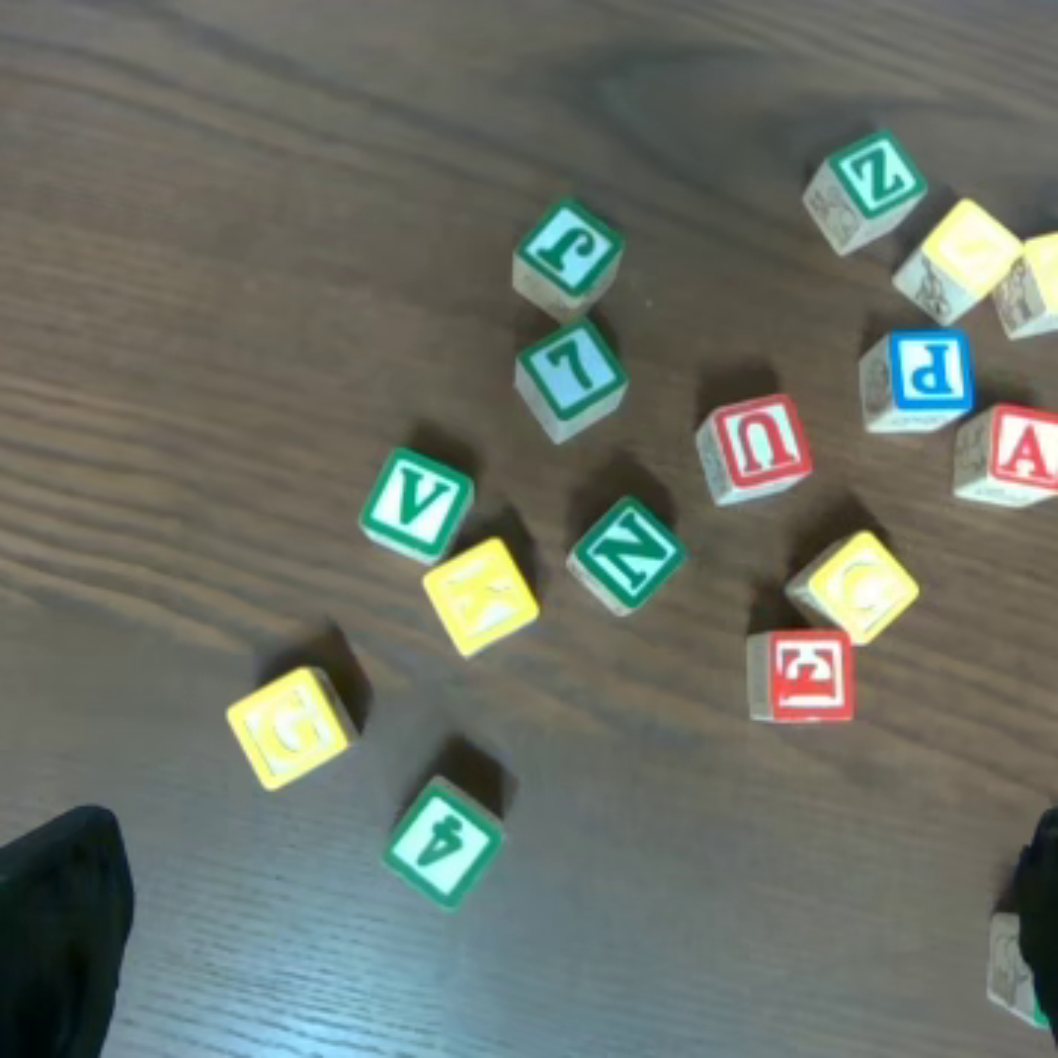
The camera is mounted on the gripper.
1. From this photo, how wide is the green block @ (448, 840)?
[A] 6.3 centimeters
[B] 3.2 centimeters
[B]
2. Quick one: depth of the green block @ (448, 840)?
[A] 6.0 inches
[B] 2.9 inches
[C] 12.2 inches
[C]
